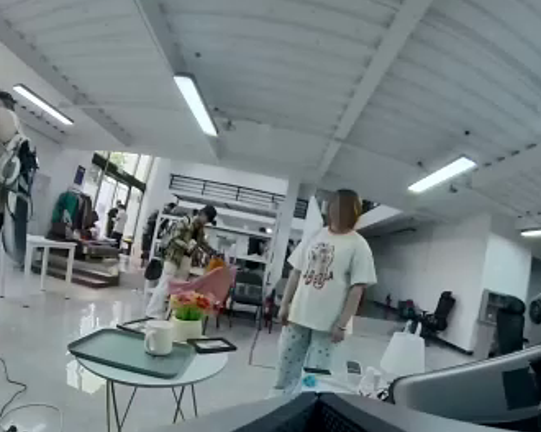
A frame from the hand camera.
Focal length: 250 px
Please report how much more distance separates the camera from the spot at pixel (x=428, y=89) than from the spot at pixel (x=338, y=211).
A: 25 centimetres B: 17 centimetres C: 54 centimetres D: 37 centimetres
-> C: 54 centimetres
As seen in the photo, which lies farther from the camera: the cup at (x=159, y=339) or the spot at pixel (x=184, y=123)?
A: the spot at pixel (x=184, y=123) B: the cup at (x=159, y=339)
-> A: the spot at pixel (x=184, y=123)
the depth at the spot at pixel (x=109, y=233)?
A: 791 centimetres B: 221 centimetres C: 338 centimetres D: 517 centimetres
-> D: 517 centimetres
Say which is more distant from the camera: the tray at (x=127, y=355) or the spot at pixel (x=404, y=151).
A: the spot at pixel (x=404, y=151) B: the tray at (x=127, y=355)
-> A: the spot at pixel (x=404, y=151)
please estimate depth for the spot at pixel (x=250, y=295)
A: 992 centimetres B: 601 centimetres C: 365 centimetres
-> C: 365 centimetres
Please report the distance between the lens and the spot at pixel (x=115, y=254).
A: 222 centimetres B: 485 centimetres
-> B: 485 centimetres
